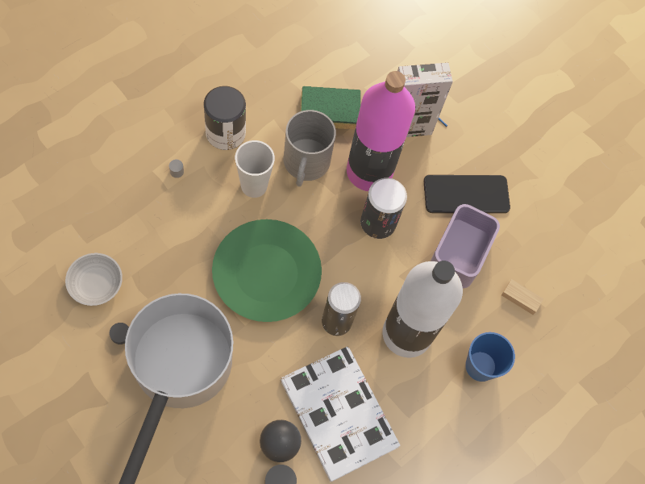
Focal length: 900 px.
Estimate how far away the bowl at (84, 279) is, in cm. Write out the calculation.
Real size ≈ 9.4 cm
Endpoints: (65, 279), (122, 279)
Size in the image = 122 - 65 = 57 px
Distance from the camera = focal length * real size / size in the image = 900 * 9.4 / 57 = 148.4 cm
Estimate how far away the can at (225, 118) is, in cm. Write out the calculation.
Real size ≈ 7.0 cm
Endpoints: (205, 118), (245, 118)
Size in the image = 245 - 205 = 40 px
Distance from the camera = focal length * real size / size in the image = 900 * 7.0 / 40 = 157.5 cm
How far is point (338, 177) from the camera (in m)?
1.666
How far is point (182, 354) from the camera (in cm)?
151.2
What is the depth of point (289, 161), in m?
1.625
